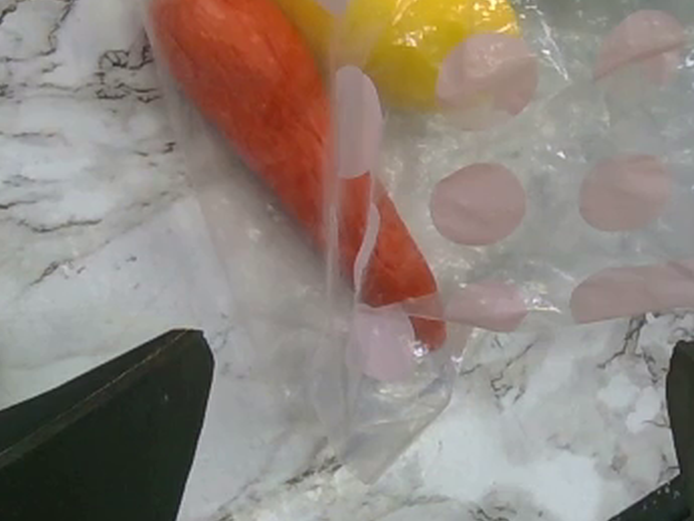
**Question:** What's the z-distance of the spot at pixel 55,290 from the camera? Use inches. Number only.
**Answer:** 8.8

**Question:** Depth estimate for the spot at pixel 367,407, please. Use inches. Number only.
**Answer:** 10.1

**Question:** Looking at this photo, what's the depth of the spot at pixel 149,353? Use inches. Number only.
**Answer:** 5.3

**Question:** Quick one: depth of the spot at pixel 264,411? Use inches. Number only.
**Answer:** 9.7

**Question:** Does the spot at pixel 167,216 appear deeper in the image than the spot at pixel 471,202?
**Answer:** yes

